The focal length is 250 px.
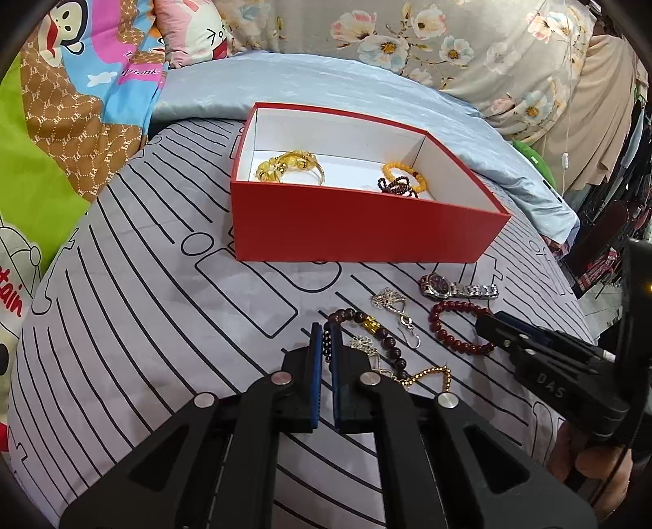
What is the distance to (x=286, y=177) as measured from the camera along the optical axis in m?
0.248

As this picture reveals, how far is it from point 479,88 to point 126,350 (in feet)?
4.714

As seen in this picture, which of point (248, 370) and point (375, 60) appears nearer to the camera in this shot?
point (248, 370)

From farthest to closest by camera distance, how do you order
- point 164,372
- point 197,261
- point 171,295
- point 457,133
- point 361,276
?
point 457,133
point 361,276
point 197,261
point 171,295
point 164,372

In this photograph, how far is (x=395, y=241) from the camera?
0.180m

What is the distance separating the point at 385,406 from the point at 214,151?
0.307m

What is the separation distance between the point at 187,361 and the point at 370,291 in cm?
13.1

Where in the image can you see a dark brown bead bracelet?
(389,339)

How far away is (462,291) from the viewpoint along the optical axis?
0.194m

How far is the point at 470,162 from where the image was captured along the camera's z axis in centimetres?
40.2

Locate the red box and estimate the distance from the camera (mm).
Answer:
[367, 228], 164 mm

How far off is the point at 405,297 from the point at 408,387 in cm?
6.9

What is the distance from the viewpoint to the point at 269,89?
372 millimetres

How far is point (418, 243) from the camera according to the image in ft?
0.607

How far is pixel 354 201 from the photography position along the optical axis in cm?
14.3

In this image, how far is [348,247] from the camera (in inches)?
6.96

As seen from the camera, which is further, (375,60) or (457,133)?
(375,60)

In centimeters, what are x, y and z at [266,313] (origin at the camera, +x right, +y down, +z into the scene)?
(-3.7, 3.0, 15.2)

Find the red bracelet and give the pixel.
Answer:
(439,331)

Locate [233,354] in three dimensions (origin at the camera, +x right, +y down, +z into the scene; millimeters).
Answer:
(-53, 52, 131)
